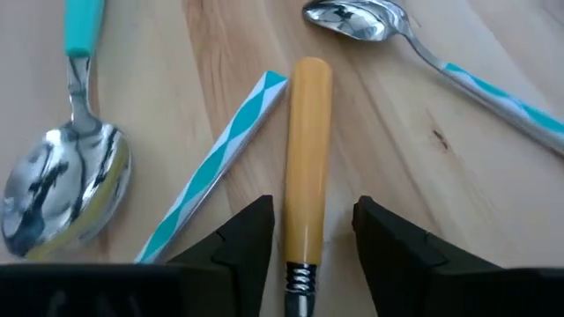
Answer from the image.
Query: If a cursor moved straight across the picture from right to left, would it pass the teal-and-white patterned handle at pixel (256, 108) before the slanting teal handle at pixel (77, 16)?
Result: Yes
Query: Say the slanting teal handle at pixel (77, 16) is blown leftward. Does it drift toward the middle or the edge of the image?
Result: The edge
